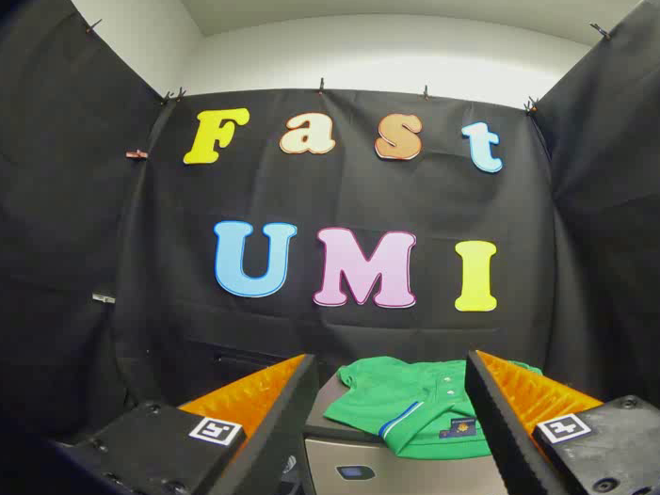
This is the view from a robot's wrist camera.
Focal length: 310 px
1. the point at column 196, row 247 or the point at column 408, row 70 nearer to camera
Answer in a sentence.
The point at column 196, row 247 is closest.
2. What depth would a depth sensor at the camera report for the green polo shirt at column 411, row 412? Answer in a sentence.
The depth is 33.1 cm.
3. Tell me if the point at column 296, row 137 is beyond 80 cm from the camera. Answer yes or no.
Yes.
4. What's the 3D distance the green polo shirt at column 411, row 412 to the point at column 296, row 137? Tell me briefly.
Straight line: 119.6 cm.
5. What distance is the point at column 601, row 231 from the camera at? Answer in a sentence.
The depth is 70.2 cm.
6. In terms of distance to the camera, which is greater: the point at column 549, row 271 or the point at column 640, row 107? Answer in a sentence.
The point at column 549, row 271 sits farther back.
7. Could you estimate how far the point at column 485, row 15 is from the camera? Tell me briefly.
Looks like 136.7 cm.
